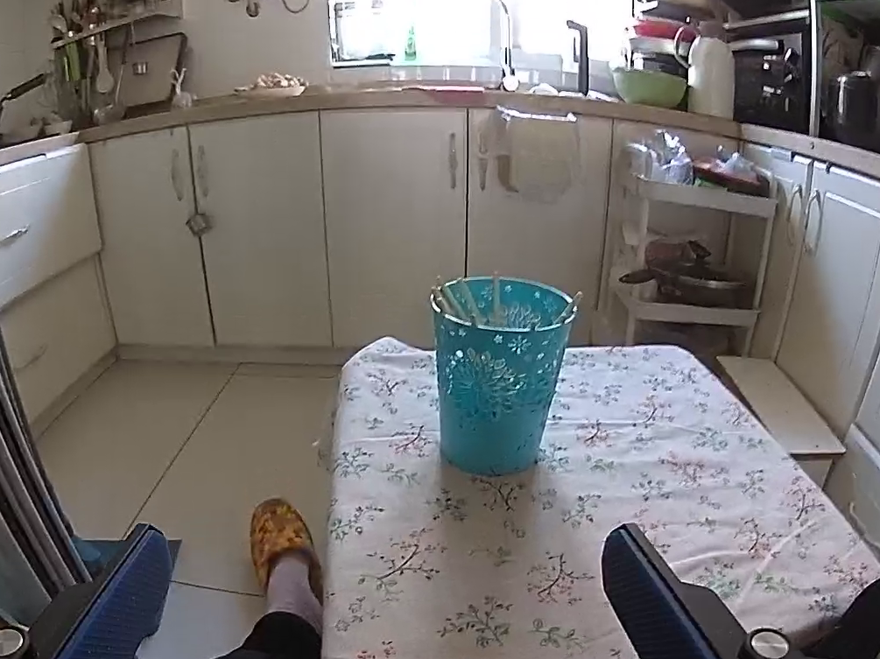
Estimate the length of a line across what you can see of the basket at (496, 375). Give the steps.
True size ≈ 19.0 cm
Opposite edges: (501, 280), (513, 472)
Apparent size = √((513 - 501)² + (472 - 280)²) = 192 px
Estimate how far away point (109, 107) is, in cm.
153.3
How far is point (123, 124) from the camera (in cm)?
127.0
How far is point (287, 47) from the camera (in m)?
1.605
